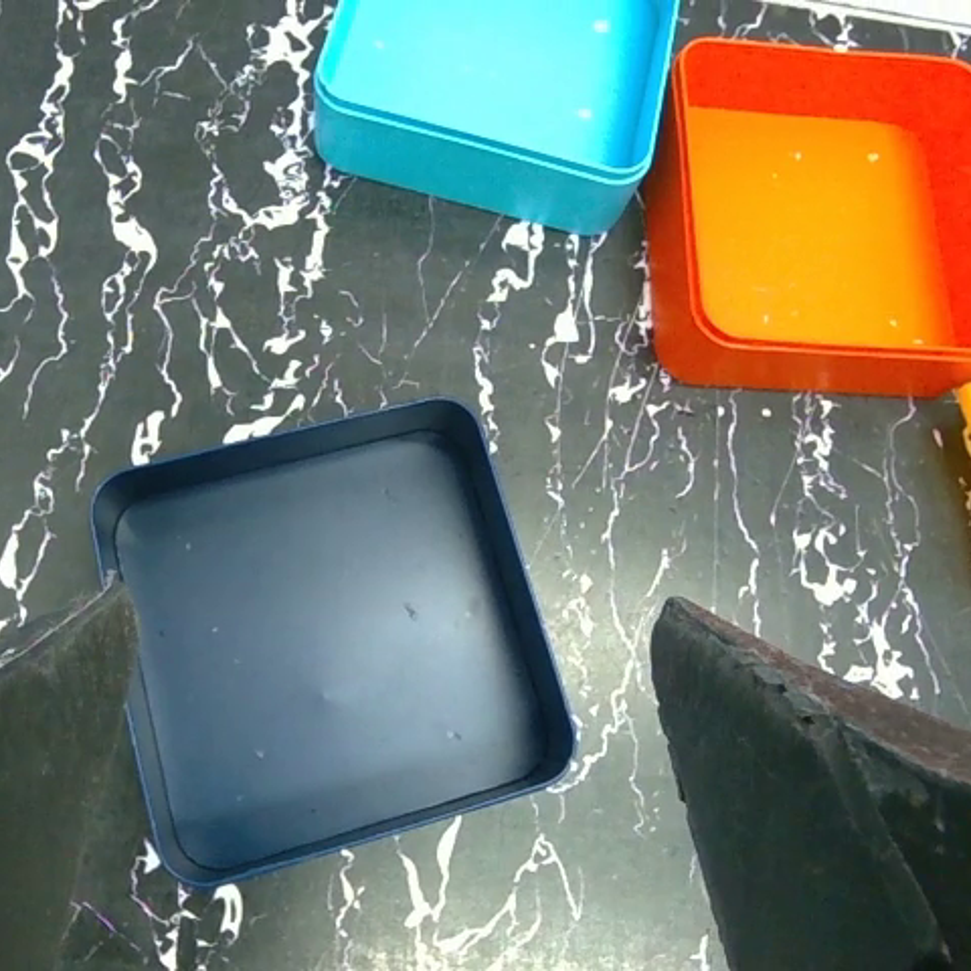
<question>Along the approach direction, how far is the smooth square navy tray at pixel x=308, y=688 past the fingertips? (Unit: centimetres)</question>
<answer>11.9 centimetres</answer>
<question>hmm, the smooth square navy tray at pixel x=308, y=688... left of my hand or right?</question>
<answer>left</answer>
